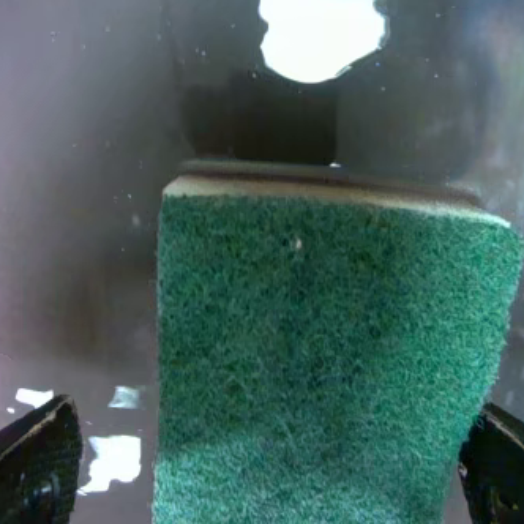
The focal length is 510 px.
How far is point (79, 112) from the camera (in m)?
0.099
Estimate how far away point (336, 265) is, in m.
0.073
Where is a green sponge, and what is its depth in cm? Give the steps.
Location: (338, 286)
Edges: (159, 349), (499, 355)
Size in the image = √((499 − 159)² + (355 − 349)²) = 340 px
Physical size ≈ 5.1 cm
Depth = focal length × physical size ÷ size in the image = 510 × 5.1 ÷ 340 = 7.7 cm
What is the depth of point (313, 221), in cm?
7.2
